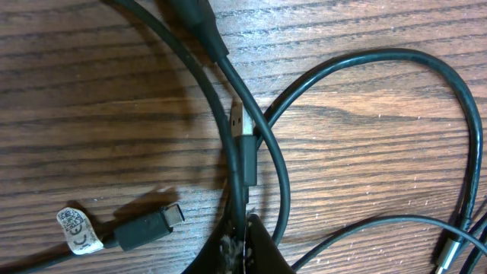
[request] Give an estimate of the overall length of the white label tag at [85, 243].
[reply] 2 cm.
